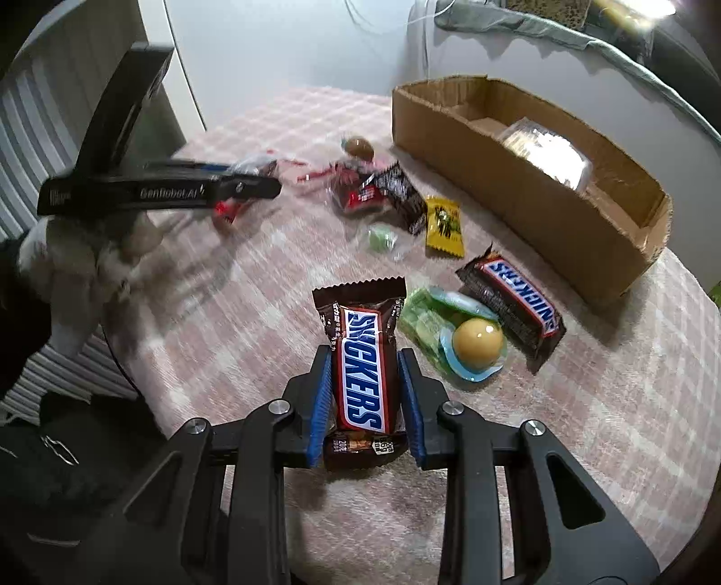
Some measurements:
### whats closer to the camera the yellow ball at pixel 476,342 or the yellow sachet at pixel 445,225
yellow ball

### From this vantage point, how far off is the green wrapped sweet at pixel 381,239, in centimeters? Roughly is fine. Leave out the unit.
18

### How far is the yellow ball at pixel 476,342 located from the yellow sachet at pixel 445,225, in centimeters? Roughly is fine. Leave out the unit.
9

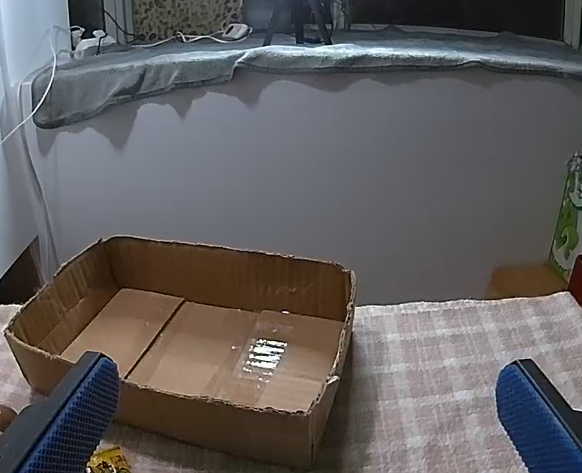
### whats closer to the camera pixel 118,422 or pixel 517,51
pixel 118,422

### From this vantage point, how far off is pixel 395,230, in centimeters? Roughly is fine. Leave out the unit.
87

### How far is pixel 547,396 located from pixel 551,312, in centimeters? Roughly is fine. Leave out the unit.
38

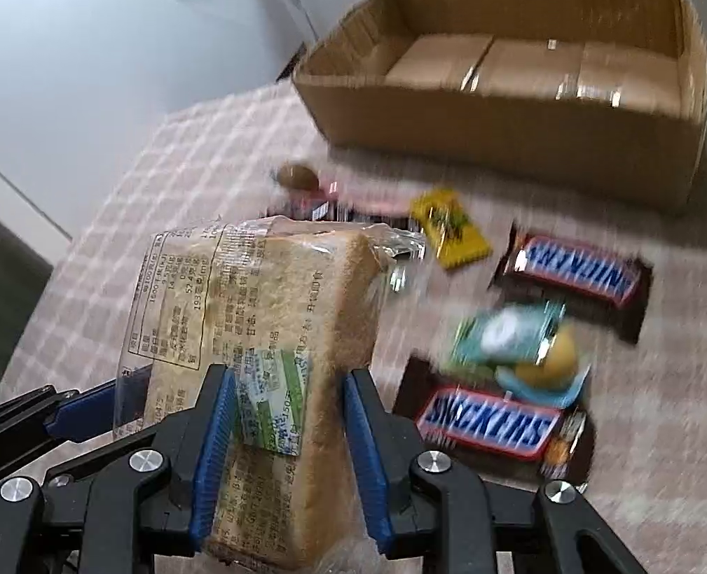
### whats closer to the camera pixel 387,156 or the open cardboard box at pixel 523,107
open cardboard box at pixel 523,107

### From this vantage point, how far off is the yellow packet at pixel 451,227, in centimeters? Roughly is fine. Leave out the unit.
22

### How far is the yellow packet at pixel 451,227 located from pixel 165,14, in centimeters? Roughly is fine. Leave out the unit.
55

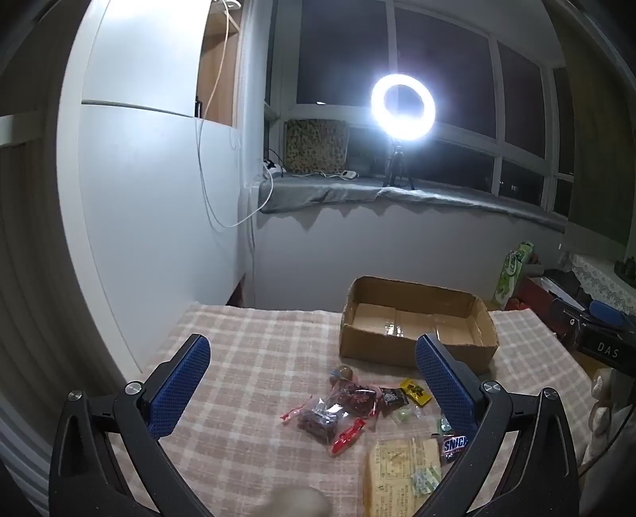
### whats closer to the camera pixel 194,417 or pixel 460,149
pixel 194,417

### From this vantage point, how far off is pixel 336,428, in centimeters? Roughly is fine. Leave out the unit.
23

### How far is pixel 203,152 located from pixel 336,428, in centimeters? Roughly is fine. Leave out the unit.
59

